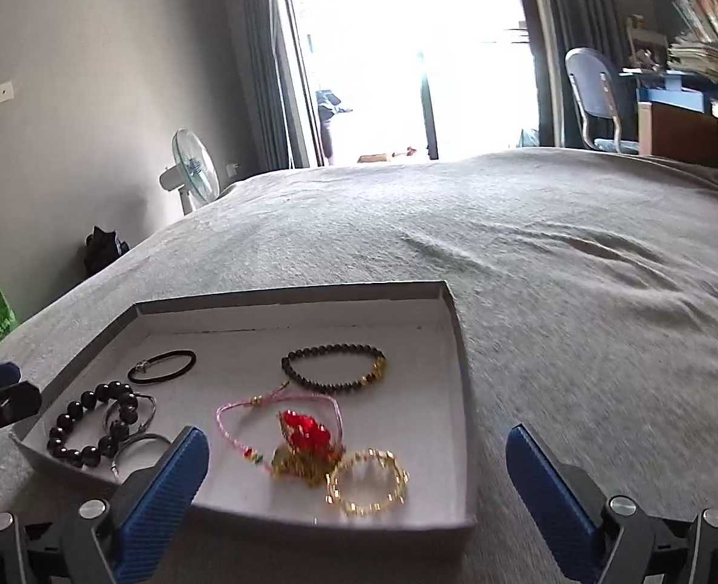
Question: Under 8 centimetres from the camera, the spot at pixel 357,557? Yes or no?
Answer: no

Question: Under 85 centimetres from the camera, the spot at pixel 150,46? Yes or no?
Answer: no

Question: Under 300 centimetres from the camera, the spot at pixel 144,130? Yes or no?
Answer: yes

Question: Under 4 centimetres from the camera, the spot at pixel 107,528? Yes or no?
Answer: no

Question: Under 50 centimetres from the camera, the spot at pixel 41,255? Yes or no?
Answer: no

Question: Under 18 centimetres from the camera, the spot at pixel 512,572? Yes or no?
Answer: yes

